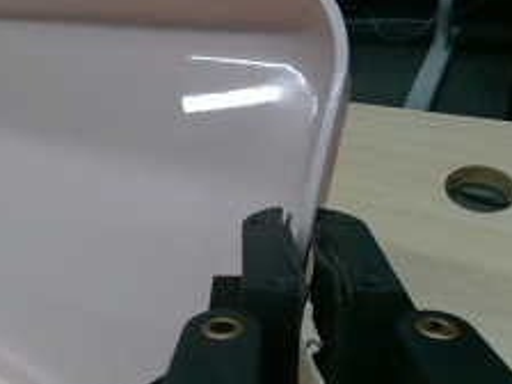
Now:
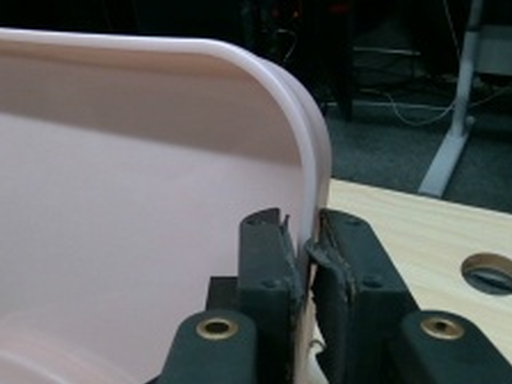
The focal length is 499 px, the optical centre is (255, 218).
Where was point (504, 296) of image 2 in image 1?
[494, 212]
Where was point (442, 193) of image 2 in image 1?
[427, 108]
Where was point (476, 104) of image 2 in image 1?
[461, 12]
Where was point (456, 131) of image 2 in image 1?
[439, 44]
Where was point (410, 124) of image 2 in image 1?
[391, 40]
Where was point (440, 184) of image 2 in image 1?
[425, 99]
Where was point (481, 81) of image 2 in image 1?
out of view
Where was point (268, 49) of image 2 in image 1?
out of view
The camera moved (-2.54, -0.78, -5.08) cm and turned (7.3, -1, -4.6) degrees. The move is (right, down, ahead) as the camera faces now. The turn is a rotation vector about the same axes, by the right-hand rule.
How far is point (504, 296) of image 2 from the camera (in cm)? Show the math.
Match in image 1: (494, 212)
Lens distortion: small
Without the rotation = (494, 212) rotated by (-7.3, 1, 4.6) degrees = (504, 296)
Parallax in x = 504 - 504 = 0 px, too small to triangulate
Depth by eye ~ 39.0 cm
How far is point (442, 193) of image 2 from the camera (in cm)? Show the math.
Match in image 1: (427, 108)
Lens distortion: small
Without the rotation = (427, 108) rotated by (-7.3, 1, 4.6) degrees = (439, 187)
Parallax in y = 187 - 193 = -6 px, too small to triangulate
Depth by eye ~ 143.6 cm
